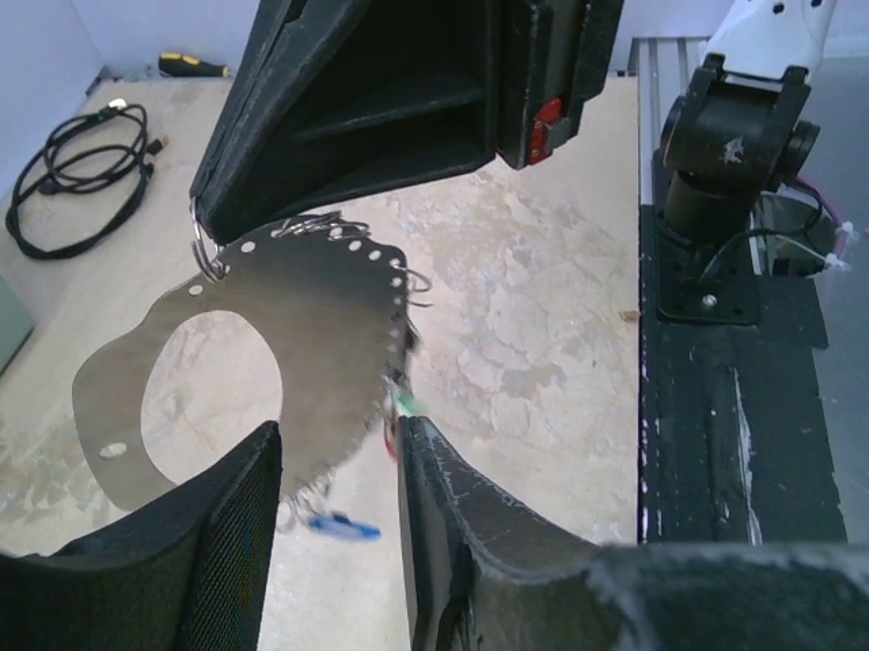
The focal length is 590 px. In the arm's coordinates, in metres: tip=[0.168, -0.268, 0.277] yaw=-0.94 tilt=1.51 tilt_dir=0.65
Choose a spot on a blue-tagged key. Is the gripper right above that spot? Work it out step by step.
Blue-tagged key: pixel (334, 525)
Going straight down, the gripper lands at: (443, 634)
Gap right in the image ≈ -0.070 m
Gap up in the image ≈ 0.070 m
Image right, in the arm's axes = (cos(yaw), sin(yaw)) = (cos(-0.94), sin(-0.94)) = (0.590, -0.808)
Image up, in the arm's axes = (-sin(yaw), cos(yaw)) = (0.808, 0.590)
Move = gap right × image right + gap up × image up = -0.070 × (0.590, -0.808) + 0.070 × (0.808, 0.590) = (0.015, 0.098) m
Goal = tip + move = (0.168, -0.268) + (0.015, 0.098) = (0.183, -0.170) m
Length of the move = √(0.015² + 0.098²) = 0.099 m
Lined up (within 0.02 m)? 0.099 ≥ 0.02, so no
